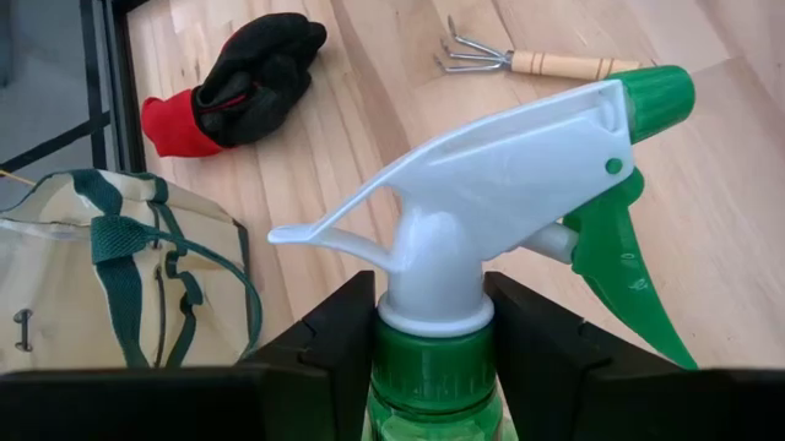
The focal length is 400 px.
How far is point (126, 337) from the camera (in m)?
0.213
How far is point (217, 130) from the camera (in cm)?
35.2
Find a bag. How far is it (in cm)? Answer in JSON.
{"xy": [129, 294], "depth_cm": 22.2}
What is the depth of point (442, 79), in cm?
35.0
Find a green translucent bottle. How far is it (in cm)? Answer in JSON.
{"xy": [434, 402], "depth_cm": 8.1}
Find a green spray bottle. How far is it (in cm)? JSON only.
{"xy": [532, 167], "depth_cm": 7.8}
